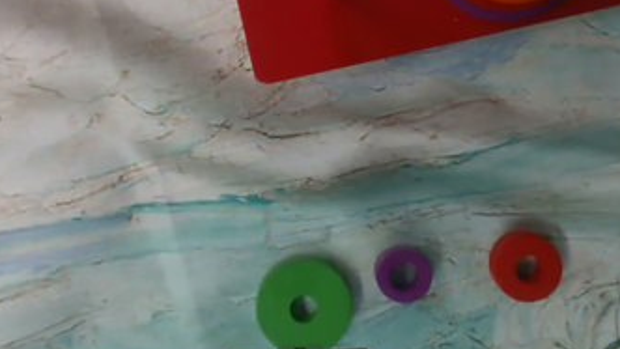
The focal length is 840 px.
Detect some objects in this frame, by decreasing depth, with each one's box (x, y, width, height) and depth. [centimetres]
- red ring: [489, 230, 73, 72]; 29.7 cm
- small purple ring: [373, 246, 60, 58]; 29.5 cm
- green ring: [256, 259, 97, 90]; 29.4 cm

